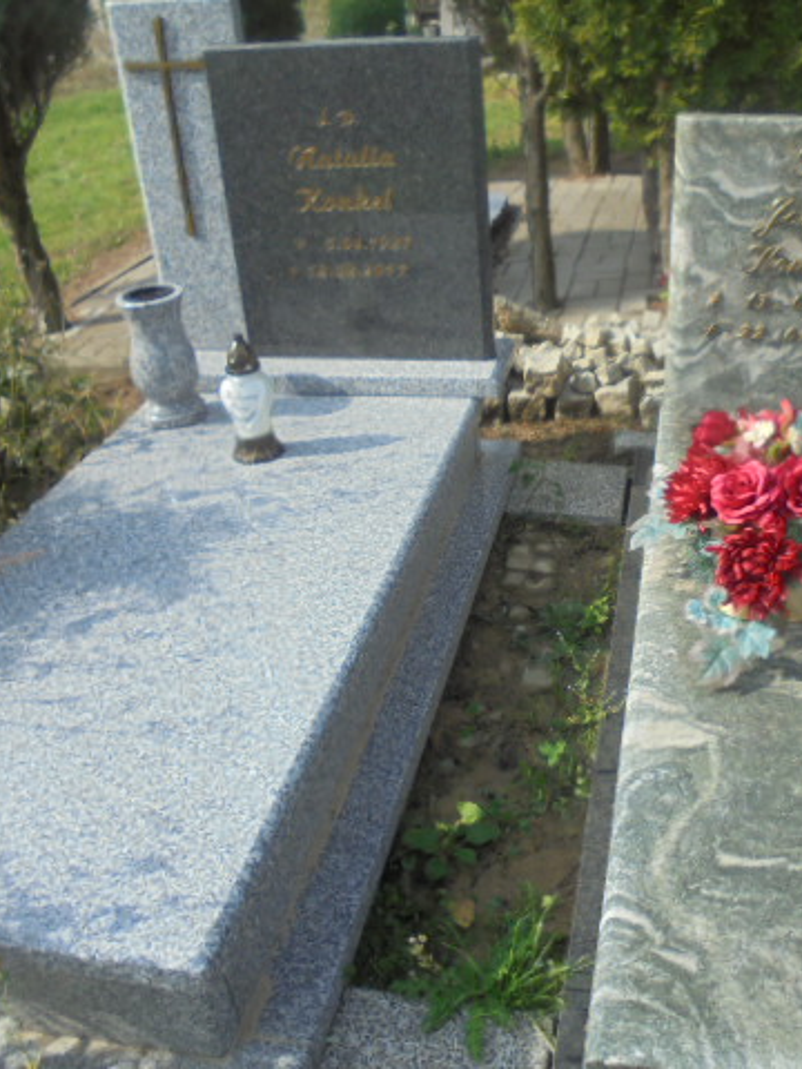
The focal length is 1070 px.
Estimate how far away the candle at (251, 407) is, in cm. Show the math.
Opposite edges: (235, 335), (259, 463)
Real size: about 28.6 cm
Size in pixels = sqrt((259 - 235)^2 + (463 - 335)^2) = 130 px
Depth = focal length * real size / size in pixels = 1070 * 28.6 / 130 = 235.4 cm
